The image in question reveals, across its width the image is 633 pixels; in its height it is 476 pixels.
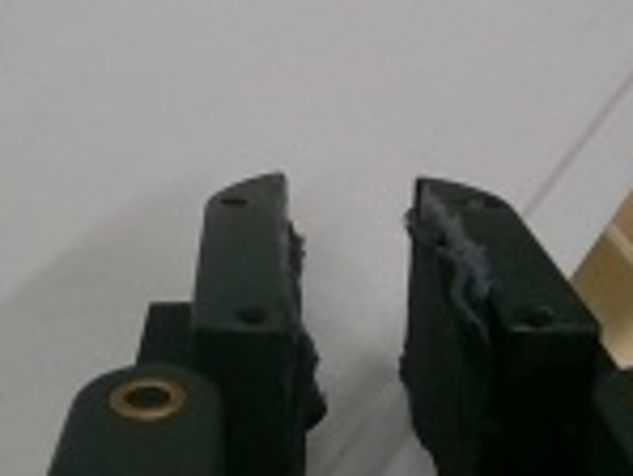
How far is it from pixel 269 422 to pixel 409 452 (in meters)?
0.024

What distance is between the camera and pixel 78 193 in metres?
0.102

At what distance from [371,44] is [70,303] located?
0.060 m

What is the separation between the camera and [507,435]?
0.248 ft

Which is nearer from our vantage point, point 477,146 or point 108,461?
point 108,461

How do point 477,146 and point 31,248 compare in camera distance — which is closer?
point 31,248

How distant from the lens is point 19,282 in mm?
94

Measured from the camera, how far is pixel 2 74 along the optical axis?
0.355 feet

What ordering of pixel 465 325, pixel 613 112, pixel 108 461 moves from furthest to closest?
pixel 613 112 > pixel 465 325 > pixel 108 461

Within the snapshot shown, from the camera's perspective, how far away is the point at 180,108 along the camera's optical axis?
113 millimetres

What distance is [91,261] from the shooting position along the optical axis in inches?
3.82

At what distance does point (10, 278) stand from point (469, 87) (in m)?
0.069

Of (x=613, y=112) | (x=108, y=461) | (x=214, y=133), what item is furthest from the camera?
(x=613, y=112)

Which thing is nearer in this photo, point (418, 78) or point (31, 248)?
point (31, 248)

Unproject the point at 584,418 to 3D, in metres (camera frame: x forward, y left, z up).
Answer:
(0.075, -0.021, -0.015)

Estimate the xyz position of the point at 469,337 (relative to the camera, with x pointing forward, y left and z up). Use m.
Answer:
(0.080, -0.013, -0.009)

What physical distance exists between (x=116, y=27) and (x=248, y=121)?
0.073 feet

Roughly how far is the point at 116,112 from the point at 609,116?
0.223 feet

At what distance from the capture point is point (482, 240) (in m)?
0.085

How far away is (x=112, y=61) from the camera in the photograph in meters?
0.115

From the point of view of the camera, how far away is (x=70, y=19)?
0.387 feet

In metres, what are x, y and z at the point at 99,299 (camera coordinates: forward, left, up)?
(0.095, 0.023, -0.006)

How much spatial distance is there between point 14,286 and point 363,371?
0.037 metres
